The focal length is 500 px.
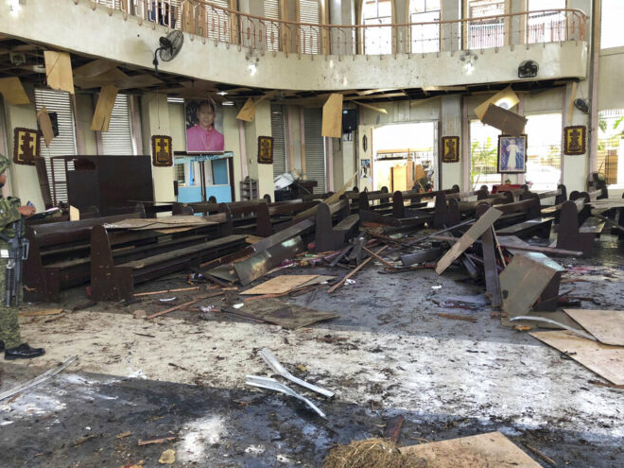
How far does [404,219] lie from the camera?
35.9ft

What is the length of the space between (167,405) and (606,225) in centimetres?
1053

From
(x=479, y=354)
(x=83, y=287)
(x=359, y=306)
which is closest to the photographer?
(x=479, y=354)

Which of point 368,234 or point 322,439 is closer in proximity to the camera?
point 322,439

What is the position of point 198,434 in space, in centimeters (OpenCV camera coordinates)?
(-66, 117, 290)

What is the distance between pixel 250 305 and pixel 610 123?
1396 cm

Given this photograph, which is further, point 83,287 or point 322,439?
point 83,287

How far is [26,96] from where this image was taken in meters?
10.9

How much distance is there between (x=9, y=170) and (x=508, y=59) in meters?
13.1

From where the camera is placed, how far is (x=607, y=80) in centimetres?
1460

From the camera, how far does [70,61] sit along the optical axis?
9.32 metres

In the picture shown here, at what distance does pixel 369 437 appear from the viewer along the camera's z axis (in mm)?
2813

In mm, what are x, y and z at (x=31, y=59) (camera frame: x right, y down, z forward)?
(-5565, -3473, 9884)

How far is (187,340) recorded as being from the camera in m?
4.57

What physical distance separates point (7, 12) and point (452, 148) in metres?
12.8

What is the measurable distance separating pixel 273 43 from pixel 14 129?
7643mm

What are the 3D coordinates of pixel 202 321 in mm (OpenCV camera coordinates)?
(-1132, 912, 5151)

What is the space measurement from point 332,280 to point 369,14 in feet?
42.0

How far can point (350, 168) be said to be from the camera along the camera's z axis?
17.6 m

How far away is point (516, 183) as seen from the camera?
1610cm

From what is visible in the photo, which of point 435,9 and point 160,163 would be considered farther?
point 435,9

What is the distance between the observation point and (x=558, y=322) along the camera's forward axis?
449 centimetres

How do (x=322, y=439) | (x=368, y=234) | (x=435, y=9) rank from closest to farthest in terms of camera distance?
(x=322, y=439), (x=368, y=234), (x=435, y=9)
